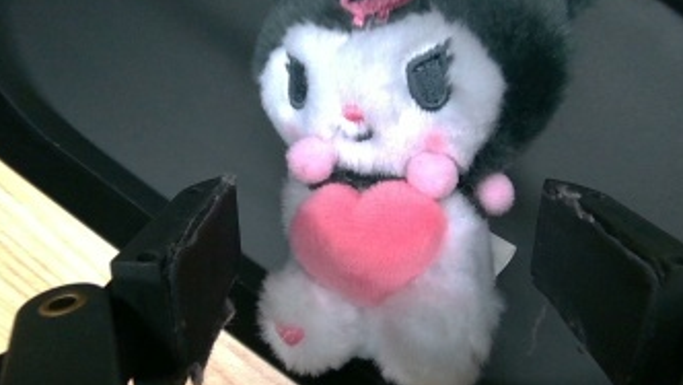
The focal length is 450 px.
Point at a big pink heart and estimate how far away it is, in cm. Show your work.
Pixel: (367, 237)
Edge pixels: (318, 282), (413, 187)
Size in pixels = √((413 - 318)² + (282 - 187)²) = 134 px
Real size ≈ 2.7 cm
Distance = focal length · real size / size in pixels = 450 · 2.7 / 134 = 9.1 cm
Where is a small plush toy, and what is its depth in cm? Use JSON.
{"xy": [412, 50], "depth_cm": 8.9}
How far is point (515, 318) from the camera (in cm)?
13.3
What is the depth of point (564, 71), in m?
0.089
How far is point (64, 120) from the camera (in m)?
0.155
